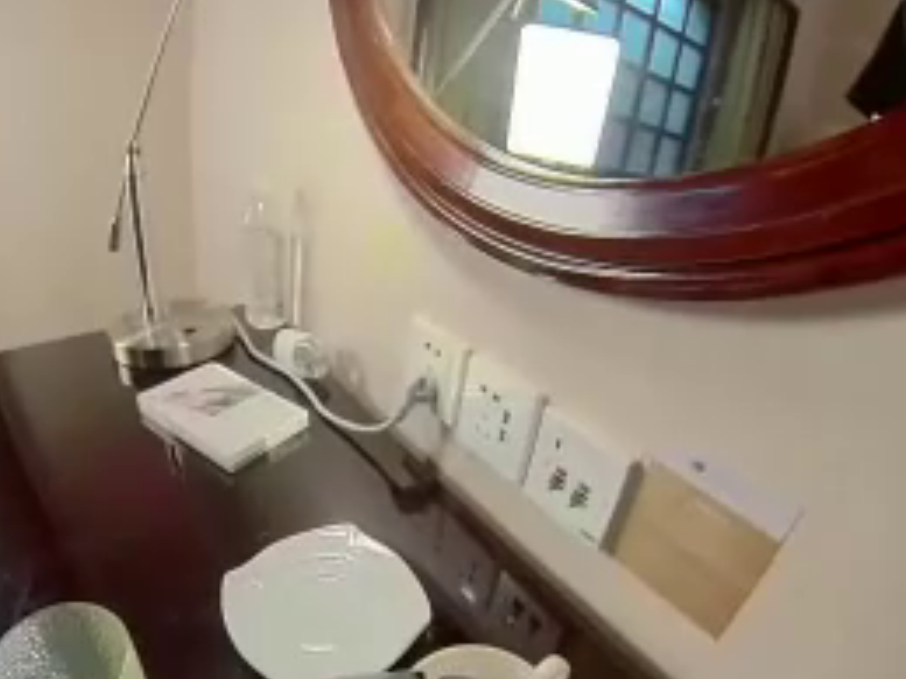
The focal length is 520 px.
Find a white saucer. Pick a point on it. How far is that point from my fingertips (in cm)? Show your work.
Where the fingertips would meet: pixel (404, 649), depth: about 10.7 cm
White saucer: pixel (316, 607), depth: about 37.3 cm
Forward = object depth - fingertip depth = 37.3 - 10.7 = 26.6 cm
Right of the fingertips: about -8.3 cm
Down from the fingertips: about 10.0 cm
Straight-line distance = sqrt(forward^2 + right^2 + down^2) = sqrt(26.6^2 + (-8.3)^2 + 10.0^2) = 29.6 cm
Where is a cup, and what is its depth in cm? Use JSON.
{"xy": [61, 673], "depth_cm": 23.6}
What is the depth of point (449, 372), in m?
0.50
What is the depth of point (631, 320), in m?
0.34
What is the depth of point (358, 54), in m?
0.48
